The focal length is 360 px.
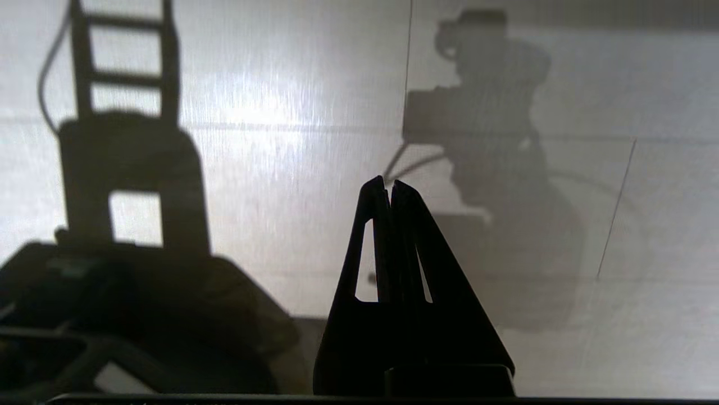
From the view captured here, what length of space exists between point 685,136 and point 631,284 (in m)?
0.210

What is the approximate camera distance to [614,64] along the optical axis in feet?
1.355

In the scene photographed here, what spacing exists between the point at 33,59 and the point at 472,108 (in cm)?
51.2

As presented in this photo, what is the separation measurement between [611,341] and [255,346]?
0.539 meters

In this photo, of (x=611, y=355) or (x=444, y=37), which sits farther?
(x=611, y=355)

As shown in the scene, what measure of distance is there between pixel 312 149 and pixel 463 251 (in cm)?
24.2

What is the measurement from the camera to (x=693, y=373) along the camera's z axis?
55.8cm

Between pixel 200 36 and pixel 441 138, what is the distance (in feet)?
0.991

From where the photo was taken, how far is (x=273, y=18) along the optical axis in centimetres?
39.8

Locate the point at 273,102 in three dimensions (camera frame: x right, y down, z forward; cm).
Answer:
(-10.2, -12.1, 42.6)

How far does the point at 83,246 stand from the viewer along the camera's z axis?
19.11 inches

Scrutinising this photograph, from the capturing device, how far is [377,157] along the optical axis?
44.7 centimetres

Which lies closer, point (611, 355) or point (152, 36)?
point (152, 36)

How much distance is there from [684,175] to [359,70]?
0.438 m

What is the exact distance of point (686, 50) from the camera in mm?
408

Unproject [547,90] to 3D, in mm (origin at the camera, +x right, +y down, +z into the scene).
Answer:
(223, -135, 422)

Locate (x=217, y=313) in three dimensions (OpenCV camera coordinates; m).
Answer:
(-0.205, 0.156, 0.519)

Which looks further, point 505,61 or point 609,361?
point 609,361

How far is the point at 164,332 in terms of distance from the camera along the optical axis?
1.738ft

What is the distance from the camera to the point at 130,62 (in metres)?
0.412

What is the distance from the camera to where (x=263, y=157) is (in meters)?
0.447
